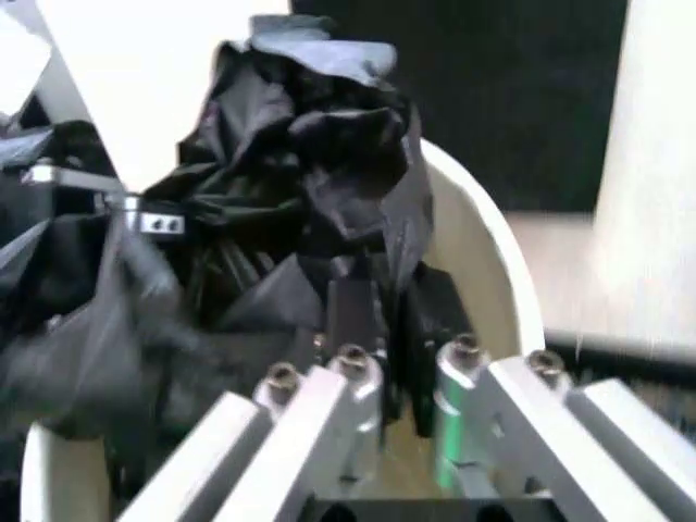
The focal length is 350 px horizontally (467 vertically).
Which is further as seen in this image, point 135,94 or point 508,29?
point 135,94

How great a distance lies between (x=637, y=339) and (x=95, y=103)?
829mm

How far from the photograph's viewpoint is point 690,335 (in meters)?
0.390

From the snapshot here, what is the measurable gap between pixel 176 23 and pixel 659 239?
60.0 cm

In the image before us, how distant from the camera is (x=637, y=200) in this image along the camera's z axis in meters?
0.354

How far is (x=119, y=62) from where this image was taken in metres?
0.529

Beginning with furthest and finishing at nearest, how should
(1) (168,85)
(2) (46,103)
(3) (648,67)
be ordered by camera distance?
(2) (46,103), (1) (168,85), (3) (648,67)

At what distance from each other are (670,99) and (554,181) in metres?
0.102

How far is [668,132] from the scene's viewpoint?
321mm

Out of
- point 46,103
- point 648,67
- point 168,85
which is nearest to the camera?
point 648,67

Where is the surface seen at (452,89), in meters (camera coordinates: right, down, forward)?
(0.110, -0.130, 0.350)

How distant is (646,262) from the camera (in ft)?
1.230

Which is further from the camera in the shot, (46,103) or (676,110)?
(46,103)

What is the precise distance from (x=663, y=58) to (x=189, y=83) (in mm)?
536

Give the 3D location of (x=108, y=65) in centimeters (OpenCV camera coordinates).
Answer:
(-36.0, -22.8, 53.9)

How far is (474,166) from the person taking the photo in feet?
1.221

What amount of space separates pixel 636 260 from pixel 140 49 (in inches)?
26.10

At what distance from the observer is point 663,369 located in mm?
421

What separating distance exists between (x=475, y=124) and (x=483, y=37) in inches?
2.38

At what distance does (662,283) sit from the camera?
377mm

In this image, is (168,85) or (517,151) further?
(168,85)

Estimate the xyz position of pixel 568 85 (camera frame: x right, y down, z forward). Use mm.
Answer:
(201, -119, 312)

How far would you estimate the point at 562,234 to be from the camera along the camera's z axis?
398mm
